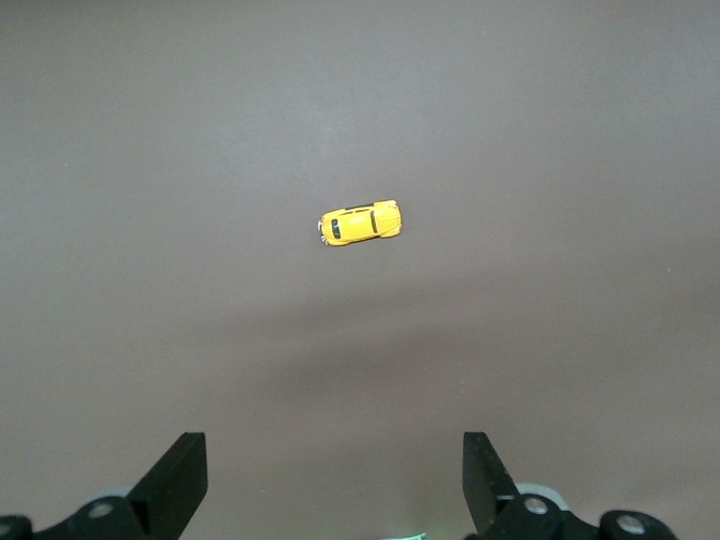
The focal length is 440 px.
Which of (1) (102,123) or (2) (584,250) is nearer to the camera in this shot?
(1) (102,123)

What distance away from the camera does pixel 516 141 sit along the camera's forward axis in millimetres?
581

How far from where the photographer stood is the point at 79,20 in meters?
0.534

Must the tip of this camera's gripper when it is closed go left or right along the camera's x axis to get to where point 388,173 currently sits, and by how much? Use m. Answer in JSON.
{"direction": "right", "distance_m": 0.044}

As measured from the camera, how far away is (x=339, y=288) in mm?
609

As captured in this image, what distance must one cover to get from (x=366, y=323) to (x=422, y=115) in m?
0.292

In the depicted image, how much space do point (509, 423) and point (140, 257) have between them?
0.583m

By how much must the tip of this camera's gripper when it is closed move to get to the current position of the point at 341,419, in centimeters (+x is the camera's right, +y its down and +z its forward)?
(-2.2, 15.1, 47.9)

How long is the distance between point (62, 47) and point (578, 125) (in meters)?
0.669

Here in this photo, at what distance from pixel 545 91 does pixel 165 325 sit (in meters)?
0.604

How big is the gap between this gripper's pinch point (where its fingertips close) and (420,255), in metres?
0.458

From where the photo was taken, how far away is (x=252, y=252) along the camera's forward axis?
595 mm

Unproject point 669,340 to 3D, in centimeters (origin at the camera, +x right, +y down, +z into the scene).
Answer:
(45.5, 9.7, 64.1)

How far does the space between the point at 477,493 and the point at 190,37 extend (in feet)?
1.977

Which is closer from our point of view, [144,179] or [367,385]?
[144,179]

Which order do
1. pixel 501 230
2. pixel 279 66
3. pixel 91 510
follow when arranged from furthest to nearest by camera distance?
1. pixel 501 230
2. pixel 279 66
3. pixel 91 510

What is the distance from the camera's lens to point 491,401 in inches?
25.50

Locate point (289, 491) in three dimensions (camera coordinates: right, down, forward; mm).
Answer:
(-112, 329, 660)

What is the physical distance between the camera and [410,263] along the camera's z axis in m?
0.607

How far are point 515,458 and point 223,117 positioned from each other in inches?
25.48

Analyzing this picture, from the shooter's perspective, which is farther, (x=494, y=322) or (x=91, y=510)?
(x=494, y=322)

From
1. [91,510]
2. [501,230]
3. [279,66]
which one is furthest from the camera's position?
[501,230]

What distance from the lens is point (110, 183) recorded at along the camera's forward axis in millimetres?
570

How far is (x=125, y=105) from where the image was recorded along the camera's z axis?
0.553 m

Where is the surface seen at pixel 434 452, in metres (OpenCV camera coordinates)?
(0.108, 0.270, 0.659)

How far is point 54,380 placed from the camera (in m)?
0.615

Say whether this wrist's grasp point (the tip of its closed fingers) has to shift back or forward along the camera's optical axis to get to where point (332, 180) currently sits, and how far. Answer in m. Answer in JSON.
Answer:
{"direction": "forward", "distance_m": 0.418}
